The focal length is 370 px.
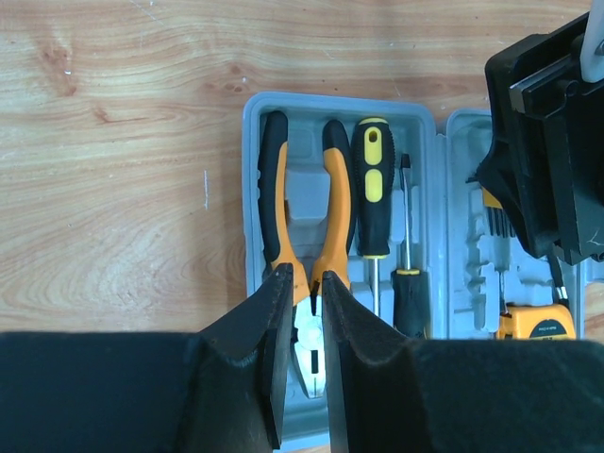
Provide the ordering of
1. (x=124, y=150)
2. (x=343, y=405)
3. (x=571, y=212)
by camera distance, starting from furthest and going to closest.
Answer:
(x=124, y=150) → (x=571, y=212) → (x=343, y=405)

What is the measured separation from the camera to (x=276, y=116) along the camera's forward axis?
8.12 inches

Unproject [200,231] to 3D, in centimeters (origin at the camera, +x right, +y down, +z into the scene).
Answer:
(-6.2, 0.1, 21.2)

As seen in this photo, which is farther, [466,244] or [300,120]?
[466,244]

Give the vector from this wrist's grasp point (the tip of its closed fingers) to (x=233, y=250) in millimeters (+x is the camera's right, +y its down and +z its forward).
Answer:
(-43, -6, 68)

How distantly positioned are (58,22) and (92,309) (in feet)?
0.495

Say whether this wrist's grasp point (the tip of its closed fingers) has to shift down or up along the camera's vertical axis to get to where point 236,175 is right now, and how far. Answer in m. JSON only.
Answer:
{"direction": "up", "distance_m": 0.051}

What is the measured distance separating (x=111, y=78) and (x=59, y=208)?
74 mm

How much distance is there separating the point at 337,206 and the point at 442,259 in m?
0.078

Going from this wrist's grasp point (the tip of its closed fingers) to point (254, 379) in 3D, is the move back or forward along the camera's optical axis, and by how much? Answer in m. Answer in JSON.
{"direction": "back", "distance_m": 0.092}

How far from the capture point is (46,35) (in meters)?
0.187

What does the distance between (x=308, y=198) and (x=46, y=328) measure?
154mm

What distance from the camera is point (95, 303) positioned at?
19.6 centimetres

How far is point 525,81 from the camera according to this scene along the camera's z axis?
12.3cm

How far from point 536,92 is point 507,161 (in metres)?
0.081

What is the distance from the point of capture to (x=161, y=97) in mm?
204

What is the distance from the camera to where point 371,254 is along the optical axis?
21.9 cm

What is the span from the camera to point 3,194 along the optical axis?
183 mm

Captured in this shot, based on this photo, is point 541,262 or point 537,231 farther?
point 541,262

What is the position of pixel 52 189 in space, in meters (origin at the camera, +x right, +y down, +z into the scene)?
(-0.133, -0.021, 0.189)

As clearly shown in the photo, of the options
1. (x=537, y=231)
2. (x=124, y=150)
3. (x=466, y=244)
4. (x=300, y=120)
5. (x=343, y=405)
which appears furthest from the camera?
(x=466, y=244)

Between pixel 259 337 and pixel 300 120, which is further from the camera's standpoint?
pixel 300 120

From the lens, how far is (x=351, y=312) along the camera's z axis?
97 millimetres

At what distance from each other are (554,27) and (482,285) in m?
0.216

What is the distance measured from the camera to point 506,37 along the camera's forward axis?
27.6 centimetres

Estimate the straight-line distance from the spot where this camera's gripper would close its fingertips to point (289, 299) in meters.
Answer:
0.022

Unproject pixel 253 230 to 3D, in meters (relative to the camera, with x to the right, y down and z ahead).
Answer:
(-0.029, 0.000, 0.199)
